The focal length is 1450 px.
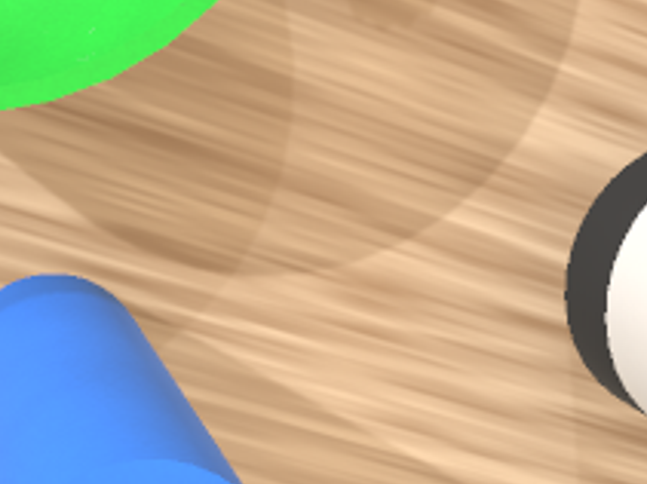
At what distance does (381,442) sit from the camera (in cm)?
24.2

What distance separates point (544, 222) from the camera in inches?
9.57

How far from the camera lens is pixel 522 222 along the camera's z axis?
0.794 feet

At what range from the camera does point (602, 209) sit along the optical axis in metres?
0.24

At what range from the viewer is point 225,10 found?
0.22 metres
